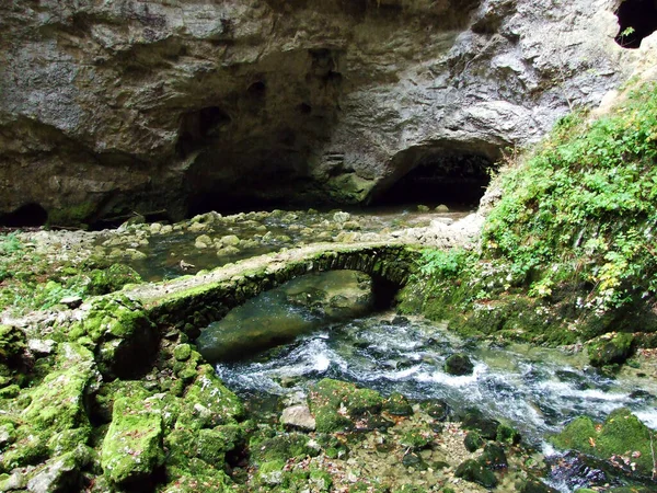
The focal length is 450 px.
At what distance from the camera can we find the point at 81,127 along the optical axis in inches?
516

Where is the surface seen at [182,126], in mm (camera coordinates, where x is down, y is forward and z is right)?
(-3858, 14633, -4703)

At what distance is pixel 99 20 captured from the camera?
12.1 meters

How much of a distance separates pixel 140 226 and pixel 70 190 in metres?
2.44

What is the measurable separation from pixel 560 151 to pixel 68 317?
277 inches

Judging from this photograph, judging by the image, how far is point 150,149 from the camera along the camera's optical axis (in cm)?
1415

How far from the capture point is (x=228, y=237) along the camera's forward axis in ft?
38.2

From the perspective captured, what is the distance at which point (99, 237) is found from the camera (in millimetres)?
13094

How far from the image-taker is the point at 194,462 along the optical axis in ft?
12.0

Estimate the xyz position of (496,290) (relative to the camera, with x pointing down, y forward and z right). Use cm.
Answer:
(64, 654, 242)

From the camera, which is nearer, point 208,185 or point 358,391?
point 358,391

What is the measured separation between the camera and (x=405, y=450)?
4.14 m

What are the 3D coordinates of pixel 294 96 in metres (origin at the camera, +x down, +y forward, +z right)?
(-5.16, 15.70, -1.19)

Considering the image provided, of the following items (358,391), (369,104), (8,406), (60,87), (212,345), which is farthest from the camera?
(369,104)

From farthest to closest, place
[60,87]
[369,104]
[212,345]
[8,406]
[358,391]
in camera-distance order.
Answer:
[369,104] > [60,87] > [212,345] > [358,391] > [8,406]

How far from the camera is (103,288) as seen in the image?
7352mm

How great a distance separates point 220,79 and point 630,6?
38.2 feet

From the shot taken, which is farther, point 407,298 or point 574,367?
point 407,298

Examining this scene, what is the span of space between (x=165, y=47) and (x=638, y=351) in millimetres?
12973

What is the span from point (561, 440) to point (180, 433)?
11.2ft

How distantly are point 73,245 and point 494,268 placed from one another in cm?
1047

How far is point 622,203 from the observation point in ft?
18.2

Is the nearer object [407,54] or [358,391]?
[358,391]
